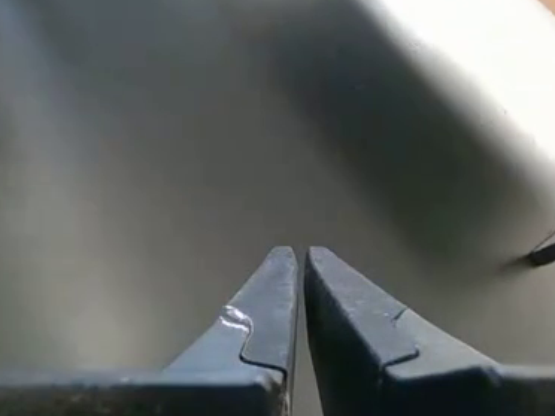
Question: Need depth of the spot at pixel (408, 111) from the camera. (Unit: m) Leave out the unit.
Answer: 0.366

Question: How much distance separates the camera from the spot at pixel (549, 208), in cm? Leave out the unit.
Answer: 35.1

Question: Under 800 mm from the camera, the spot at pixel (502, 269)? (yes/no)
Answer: yes

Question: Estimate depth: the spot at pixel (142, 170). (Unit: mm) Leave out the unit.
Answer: 324

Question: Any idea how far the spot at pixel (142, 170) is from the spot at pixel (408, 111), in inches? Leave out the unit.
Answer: 7.8

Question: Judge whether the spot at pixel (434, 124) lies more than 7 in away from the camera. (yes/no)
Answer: yes

